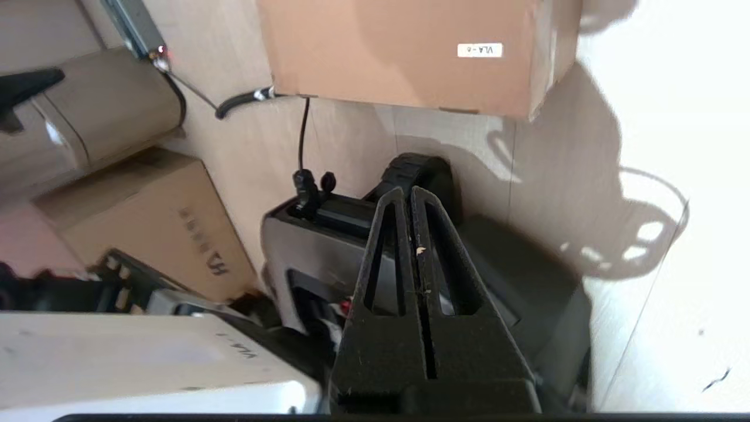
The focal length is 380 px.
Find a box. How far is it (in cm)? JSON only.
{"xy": [467, 56], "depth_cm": 33.1}
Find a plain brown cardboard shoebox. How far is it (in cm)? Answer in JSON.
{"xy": [142, 208], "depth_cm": 108.3}
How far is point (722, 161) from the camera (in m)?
0.39
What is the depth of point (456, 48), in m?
0.33
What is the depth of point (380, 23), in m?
0.37
